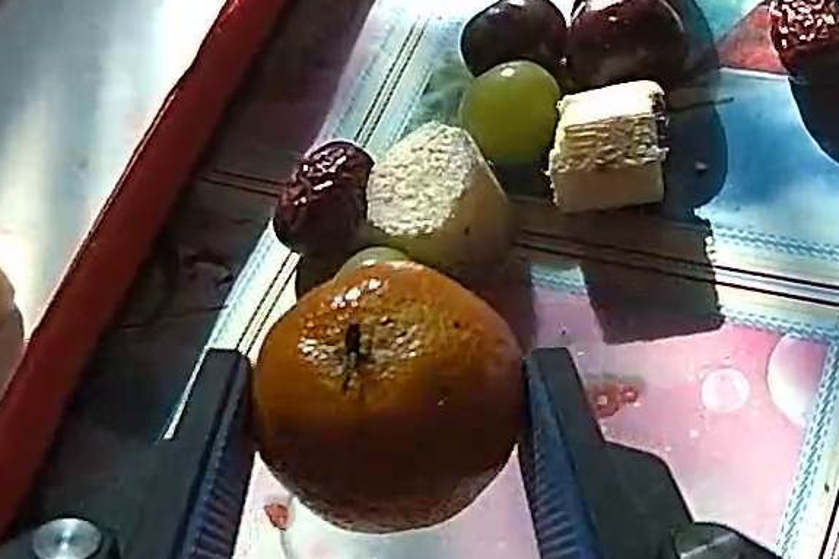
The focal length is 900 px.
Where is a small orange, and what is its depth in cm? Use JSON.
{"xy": [387, 386], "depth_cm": 9.7}
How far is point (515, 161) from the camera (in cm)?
20.7
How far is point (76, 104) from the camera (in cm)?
30.4
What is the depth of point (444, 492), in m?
0.10
